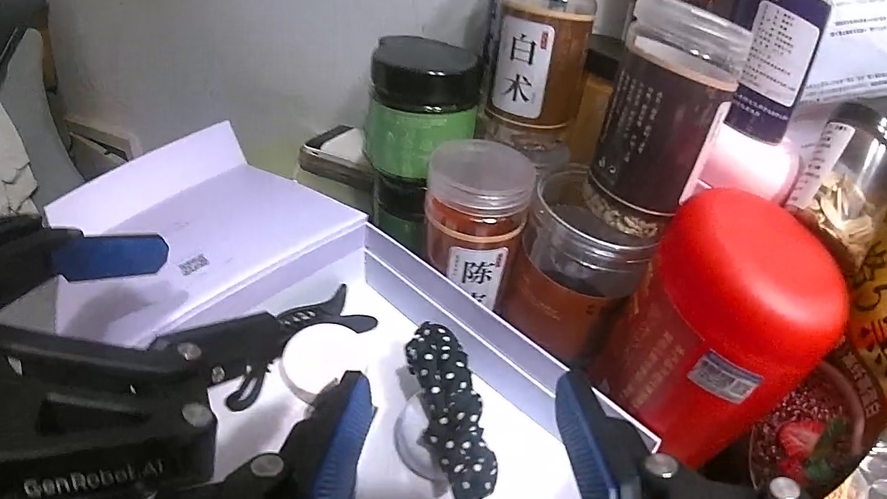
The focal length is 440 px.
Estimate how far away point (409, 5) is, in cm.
34.5
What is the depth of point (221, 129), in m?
0.401
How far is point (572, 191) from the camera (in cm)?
24.1
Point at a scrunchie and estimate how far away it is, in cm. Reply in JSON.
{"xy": [449, 407], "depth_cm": 19.0}
